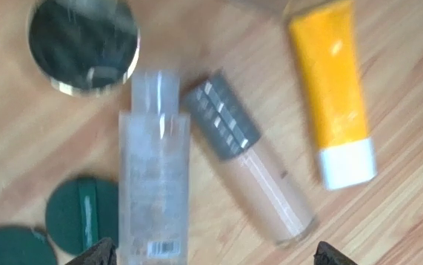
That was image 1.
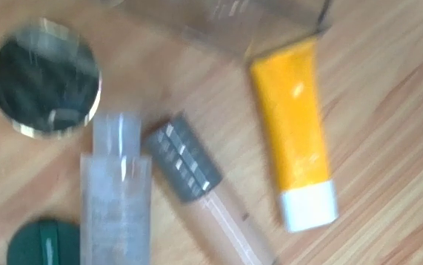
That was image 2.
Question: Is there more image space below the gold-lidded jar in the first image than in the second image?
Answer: yes

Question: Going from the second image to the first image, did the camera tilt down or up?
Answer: down

